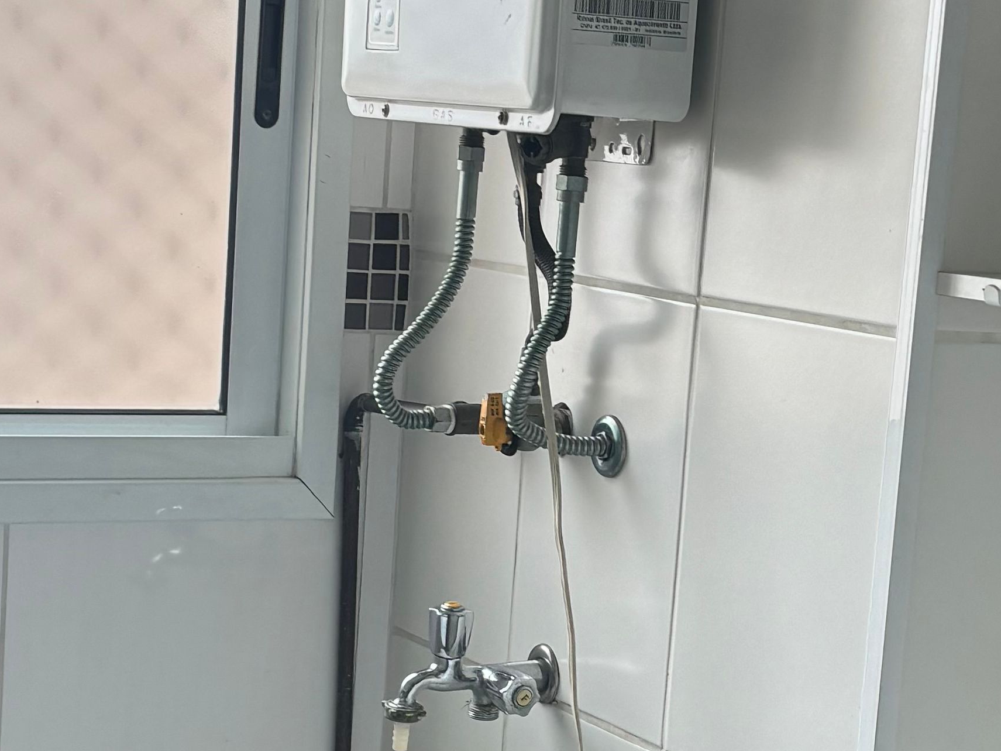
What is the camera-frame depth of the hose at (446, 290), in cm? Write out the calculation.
Edge pixels: (465, 130), (428, 430)
True size across the view ≈ 23.9 cm
Size in pixels = √((465 − 428)² + (430 − 130)²) = 302 px
Focal length ≈ 2510 px
Depth = focal length × true size ÷ size in pixels = 2510 × 23.9 ÷ 302 = 198.6 cm
